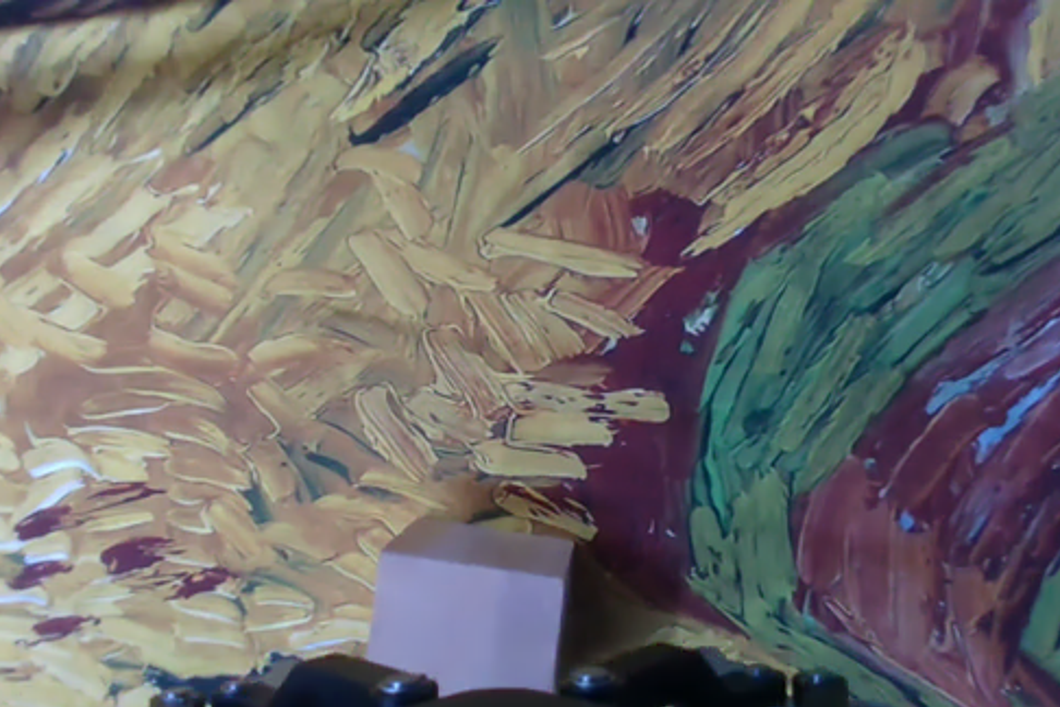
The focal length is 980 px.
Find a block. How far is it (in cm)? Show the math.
Location: (472, 579)
Edge pixels: (376, 600), (560, 621)
Span in the image = sqrt((560 - 376)^2 + (621 - 600)^2) = 185 px
Physical span: about 5.7 cm
Distance from the camera = focal length * physical span / span in the image = 980 * 5.7 / 185 = 30.2 cm
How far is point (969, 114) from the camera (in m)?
0.341
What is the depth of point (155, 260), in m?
0.376
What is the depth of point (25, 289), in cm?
38.2
